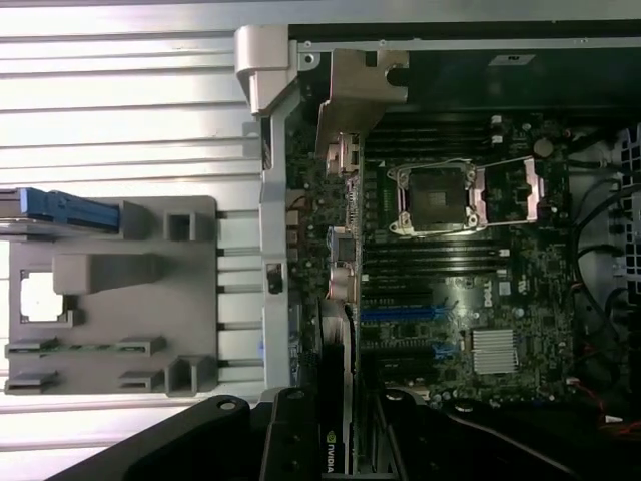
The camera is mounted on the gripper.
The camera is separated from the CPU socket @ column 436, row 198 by 41 cm.
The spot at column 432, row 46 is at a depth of 26 cm.
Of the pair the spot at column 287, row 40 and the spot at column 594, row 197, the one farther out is the spot at column 594, row 197.
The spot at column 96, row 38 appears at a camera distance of 43 cm.
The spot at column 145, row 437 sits 8 cm from the camera.
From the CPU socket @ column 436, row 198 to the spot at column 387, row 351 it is 17 cm.
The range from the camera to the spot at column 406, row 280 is 41 cm.
